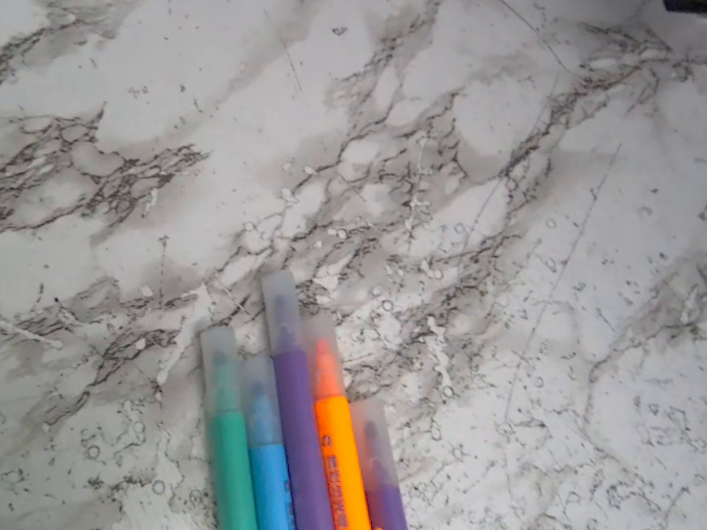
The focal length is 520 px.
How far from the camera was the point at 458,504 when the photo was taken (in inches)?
9.51

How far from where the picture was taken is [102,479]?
18.8 cm

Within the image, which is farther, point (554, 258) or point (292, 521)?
point (554, 258)

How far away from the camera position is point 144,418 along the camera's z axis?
0.668 feet

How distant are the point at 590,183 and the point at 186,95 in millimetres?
227

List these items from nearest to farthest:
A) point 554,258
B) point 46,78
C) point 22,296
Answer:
point 22,296 < point 46,78 < point 554,258

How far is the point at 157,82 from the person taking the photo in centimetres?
26.4

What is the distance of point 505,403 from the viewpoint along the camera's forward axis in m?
0.268

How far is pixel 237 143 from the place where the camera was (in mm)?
268

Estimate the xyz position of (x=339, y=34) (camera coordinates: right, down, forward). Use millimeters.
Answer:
(-11, -121, 317)

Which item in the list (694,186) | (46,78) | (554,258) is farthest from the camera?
(694,186)

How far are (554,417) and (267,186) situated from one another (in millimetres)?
173

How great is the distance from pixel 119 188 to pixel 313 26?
0.478 feet

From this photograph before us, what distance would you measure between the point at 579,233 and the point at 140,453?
253 millimetres

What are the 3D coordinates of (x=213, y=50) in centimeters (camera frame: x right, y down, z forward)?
(-7.6, -10.8, 28.4)

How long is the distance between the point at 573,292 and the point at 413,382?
10.3cm

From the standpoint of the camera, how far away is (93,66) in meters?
0.255

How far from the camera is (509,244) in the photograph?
0.994ft

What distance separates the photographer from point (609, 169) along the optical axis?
346mm

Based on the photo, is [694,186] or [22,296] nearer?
[22,296]

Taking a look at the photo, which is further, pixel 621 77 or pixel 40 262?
pixel 621 77

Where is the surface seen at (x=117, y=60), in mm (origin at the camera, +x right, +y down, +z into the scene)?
(-122, -100, 261)

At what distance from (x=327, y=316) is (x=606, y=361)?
0.144 m
